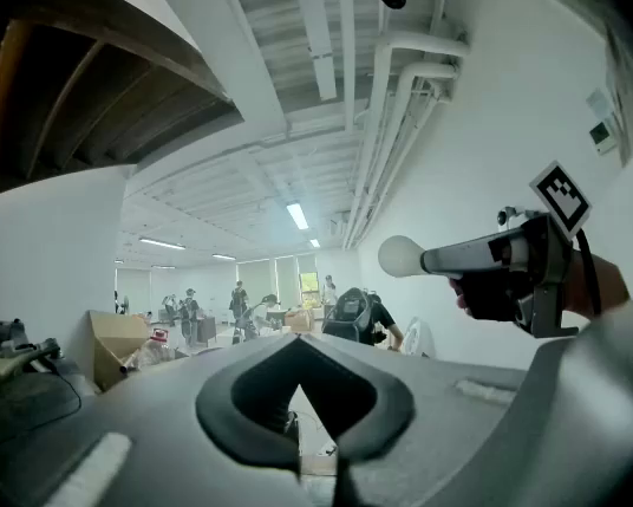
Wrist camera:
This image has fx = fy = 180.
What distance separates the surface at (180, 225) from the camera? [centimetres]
It's 287.5 cm away.

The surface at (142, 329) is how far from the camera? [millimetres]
About 1090 mm.

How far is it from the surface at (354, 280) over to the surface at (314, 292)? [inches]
It's about 46.3 in.

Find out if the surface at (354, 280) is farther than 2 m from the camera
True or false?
true

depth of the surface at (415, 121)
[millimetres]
It's 1049 mm away.

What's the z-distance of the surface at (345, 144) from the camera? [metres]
1.716 m or so.

